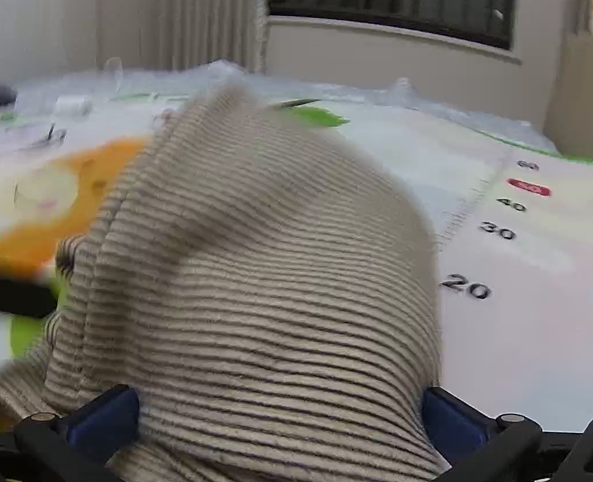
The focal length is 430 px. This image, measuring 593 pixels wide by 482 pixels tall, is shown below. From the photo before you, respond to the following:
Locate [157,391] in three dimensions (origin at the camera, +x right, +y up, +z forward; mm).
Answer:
(-40, -43, 114)

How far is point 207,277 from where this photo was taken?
137 millimetres

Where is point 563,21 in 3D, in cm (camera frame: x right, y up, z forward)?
(119.1, 102.0, 147.2)

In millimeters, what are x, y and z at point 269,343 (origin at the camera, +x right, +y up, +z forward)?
(-7, -29, 119)

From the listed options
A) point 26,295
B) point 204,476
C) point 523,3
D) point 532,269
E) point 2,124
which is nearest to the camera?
point 204,476

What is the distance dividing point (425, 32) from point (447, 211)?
1.83 metres

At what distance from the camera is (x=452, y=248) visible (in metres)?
0.29

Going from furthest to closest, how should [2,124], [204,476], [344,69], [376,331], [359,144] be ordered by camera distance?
[344,69] → [2,124] → [359,144] → [376,331] → [204,476]

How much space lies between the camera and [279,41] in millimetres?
2067

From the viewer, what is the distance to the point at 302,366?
0.11m

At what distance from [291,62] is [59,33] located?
1.15 metres

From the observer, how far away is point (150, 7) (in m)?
2.04

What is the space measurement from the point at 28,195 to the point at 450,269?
0.35m

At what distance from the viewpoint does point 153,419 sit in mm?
108

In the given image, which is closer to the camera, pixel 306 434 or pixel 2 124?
pixel 306 434

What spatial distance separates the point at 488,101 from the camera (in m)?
1.80

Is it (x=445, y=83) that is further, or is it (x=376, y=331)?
(x=445, y=83)

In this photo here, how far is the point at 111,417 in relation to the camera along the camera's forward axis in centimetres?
9.4

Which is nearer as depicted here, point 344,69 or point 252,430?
point 252,430

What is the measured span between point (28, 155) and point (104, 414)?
1.538ft

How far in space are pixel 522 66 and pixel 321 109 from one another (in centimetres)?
147.9

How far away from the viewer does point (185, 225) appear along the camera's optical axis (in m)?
0.14

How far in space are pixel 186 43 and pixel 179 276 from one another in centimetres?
230.2
